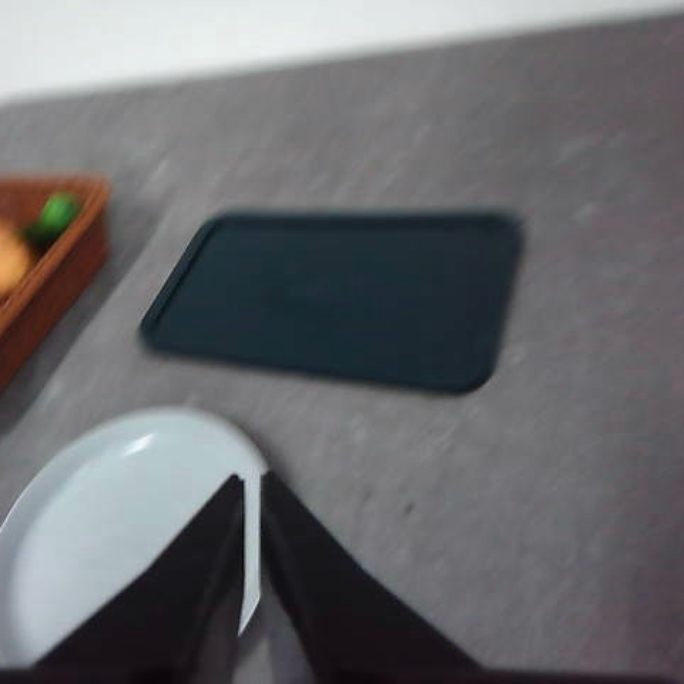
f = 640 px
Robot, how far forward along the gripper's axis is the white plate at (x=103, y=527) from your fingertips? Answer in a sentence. The remaining forward travel before the fingers are even with the white plate at (x=103, y=527) is 9.0 inches.
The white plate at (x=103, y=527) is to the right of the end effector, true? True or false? False
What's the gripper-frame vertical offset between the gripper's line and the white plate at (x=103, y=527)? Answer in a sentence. The gripper-frame vertical offset from the gripper line to the white plate at (x=103, y=527) comes out to 7.2 inches down.
